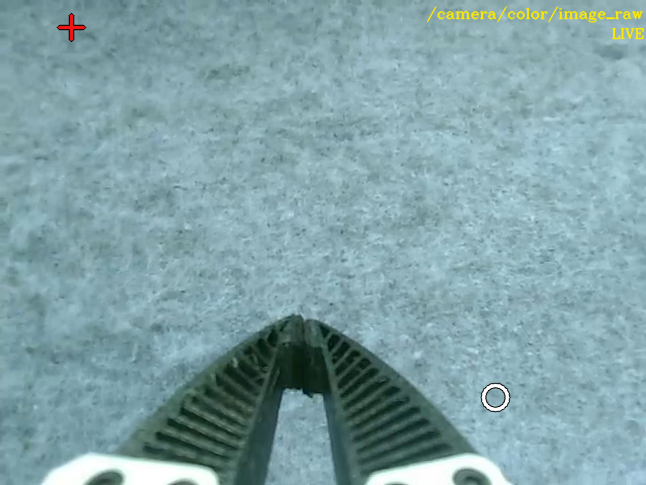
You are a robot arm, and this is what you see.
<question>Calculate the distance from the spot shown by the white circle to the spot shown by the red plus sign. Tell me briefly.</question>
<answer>Best guess: 0.226 m.</answer>
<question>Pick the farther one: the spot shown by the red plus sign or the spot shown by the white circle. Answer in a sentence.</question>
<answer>The spot shown by the red plus sign is further away.</answer>
